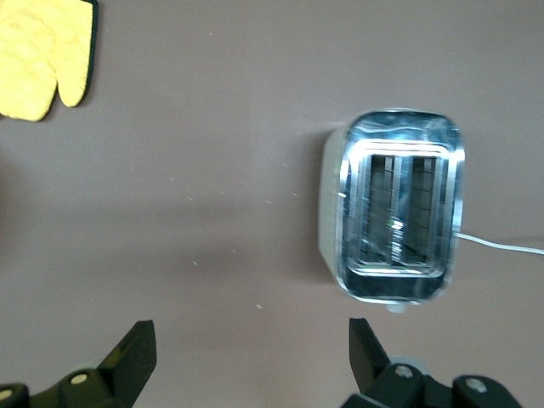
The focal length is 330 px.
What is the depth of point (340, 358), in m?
0.63
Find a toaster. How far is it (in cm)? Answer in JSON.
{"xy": [395, 217], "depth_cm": 41.2}
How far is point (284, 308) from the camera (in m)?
0.61
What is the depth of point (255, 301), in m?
0.61
